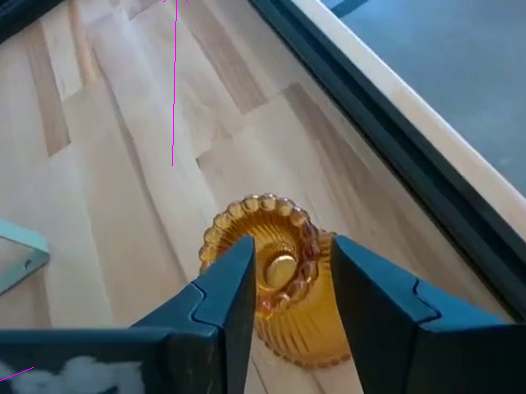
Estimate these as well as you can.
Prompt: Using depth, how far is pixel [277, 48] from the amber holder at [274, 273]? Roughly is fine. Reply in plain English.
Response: It's about 0.20m.

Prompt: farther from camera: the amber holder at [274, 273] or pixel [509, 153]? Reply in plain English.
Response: Probably pixel [509, 153].

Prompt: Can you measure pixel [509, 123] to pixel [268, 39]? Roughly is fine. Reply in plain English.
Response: Estimated: 1.11m.

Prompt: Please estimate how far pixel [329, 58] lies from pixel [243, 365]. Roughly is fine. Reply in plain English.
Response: Approximately 0.21m.

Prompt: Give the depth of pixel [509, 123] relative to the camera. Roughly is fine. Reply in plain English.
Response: That's 1.08m.

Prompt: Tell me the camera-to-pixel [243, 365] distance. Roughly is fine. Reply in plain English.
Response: It's about 0.08m away.

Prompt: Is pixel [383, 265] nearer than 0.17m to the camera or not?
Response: Yes.

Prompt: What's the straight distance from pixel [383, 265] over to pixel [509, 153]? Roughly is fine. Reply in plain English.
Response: Best guess: 1.20m.

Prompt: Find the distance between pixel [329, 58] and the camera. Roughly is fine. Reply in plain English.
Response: The camera is 0.24m from pixel [329, 58].

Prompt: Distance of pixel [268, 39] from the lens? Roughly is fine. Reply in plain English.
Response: Estimated at 0.27m.

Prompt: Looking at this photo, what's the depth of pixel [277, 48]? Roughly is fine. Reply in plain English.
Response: The camera is 0.27m from pixel [277, 48].

